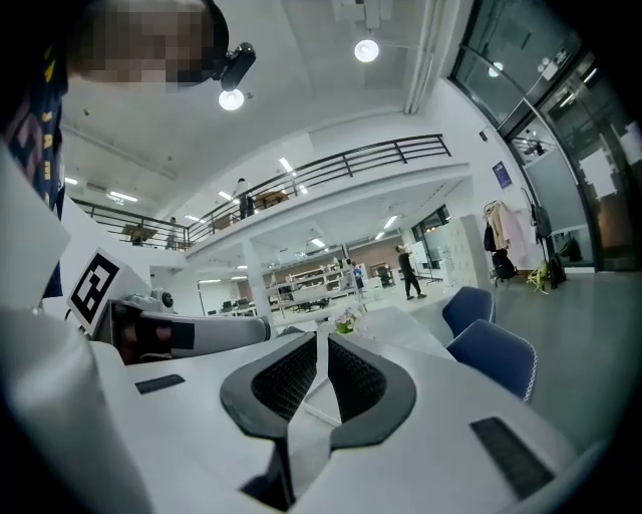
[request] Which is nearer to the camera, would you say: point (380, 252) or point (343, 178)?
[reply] point (343, 178)
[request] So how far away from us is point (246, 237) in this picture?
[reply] approx. 10.8 feet
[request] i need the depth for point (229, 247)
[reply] approx. 11.4 feet
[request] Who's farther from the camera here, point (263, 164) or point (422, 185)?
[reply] point (263, 164)
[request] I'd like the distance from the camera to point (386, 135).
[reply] approx. 9.9 feet
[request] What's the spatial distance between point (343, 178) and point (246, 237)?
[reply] approx. 8.5 feet
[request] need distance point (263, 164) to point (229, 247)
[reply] approx. 11.3 feet
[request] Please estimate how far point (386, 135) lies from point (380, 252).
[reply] approx. 15.8 feet
